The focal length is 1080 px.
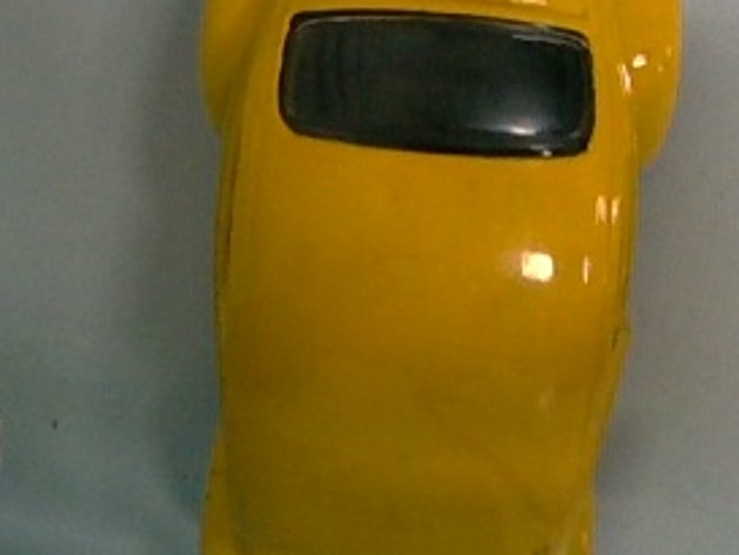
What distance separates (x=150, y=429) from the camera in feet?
0.49

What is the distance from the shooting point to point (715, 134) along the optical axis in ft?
0.38

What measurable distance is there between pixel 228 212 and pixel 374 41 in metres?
0.02

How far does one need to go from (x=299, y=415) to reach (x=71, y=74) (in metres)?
0.05

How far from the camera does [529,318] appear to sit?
90 millimetres

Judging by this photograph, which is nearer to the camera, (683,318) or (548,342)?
(548,342)

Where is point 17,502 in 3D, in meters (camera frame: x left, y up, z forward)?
(0.051, -0.032, 0.158)

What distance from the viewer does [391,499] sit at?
0.10 m

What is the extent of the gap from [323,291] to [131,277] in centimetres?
5.4

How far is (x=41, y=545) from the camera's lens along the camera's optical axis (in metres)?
0.16

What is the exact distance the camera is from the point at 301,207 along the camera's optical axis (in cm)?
8.8

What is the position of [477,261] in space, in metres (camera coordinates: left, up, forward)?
(-0.009, 0.001, 0.088)

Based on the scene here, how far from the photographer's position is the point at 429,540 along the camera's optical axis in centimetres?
10.3

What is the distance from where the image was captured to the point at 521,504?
99 mm

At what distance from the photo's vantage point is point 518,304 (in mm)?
89

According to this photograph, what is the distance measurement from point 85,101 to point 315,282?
5.1 centimetres

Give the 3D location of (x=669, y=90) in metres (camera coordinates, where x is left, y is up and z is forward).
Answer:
(-0.026, 0.016, 0.094)

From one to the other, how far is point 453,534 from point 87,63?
2.61 inches

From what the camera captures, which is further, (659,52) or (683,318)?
(683,318)

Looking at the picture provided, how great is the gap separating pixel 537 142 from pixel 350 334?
22 millimetres
